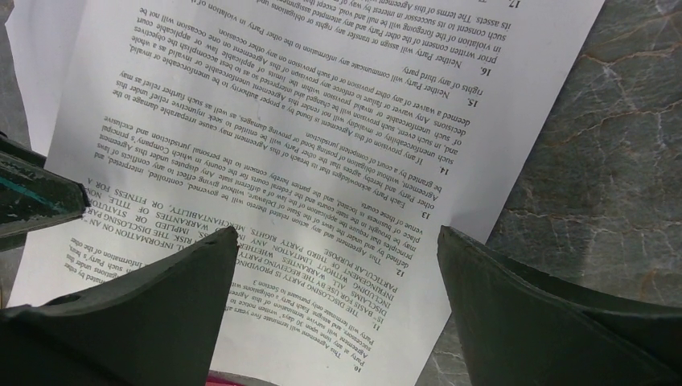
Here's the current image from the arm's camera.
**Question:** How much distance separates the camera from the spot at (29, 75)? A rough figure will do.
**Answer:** about 30 centimetres

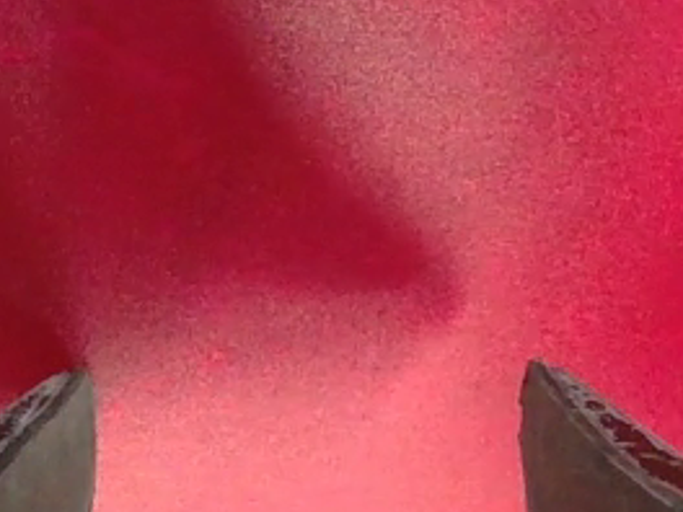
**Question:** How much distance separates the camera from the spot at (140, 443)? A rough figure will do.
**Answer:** about 16 centimetres

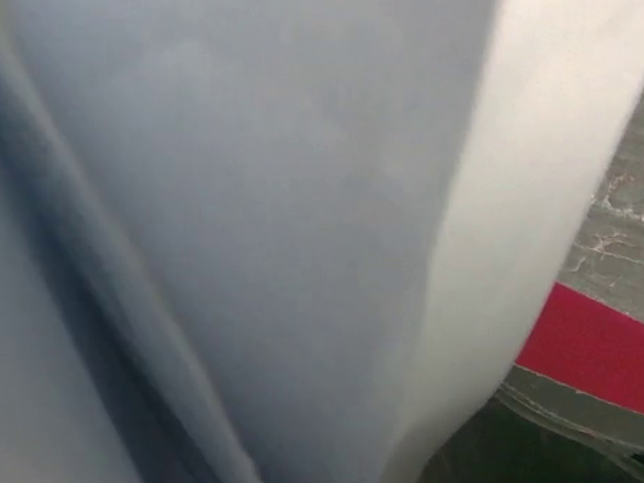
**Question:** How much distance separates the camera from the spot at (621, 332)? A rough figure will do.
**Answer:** about 32 centimetres

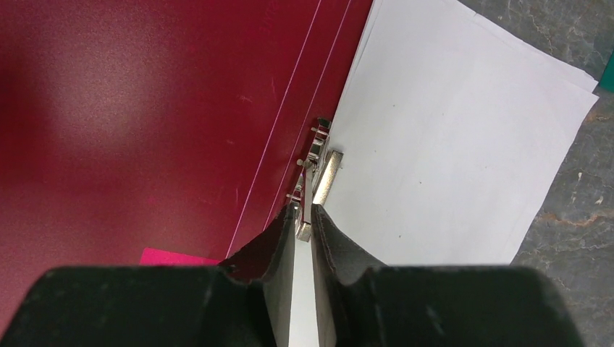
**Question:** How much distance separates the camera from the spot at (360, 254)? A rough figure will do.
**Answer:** about 9 centimetres

